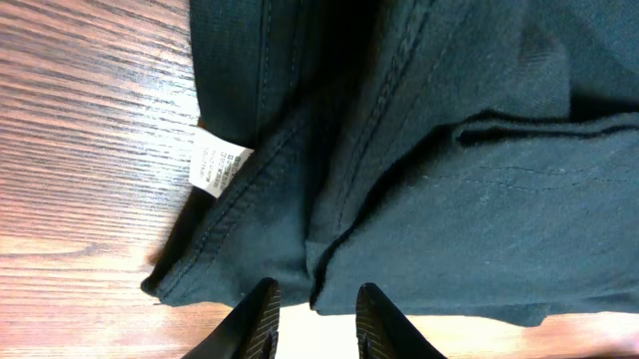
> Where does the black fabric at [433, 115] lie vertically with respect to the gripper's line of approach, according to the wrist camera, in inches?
About 1.8in up.
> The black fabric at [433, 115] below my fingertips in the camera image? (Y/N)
N.
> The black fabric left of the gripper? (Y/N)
N.
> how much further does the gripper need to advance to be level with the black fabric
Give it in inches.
Around 1.0in to go.
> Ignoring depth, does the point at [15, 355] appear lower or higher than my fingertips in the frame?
In the frame, the point at [15, 355] appears lower than the fingertips.
